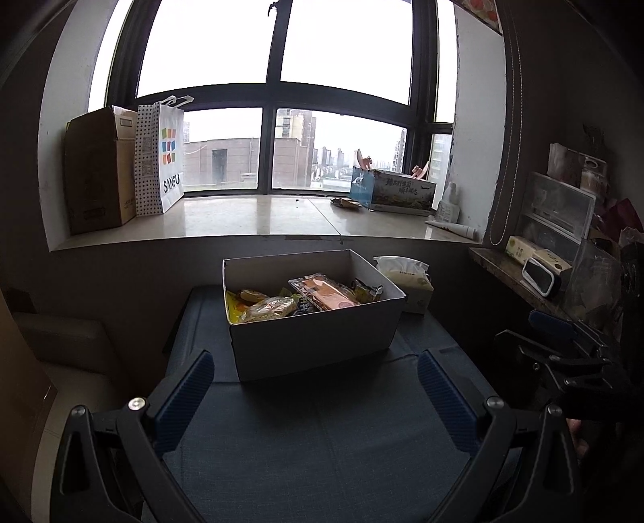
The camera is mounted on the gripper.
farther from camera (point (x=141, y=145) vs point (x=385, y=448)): point (x=141, y=145)
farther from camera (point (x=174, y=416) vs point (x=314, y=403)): point (x=314, y=403)
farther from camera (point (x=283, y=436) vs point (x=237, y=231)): point (x=237, y=231)
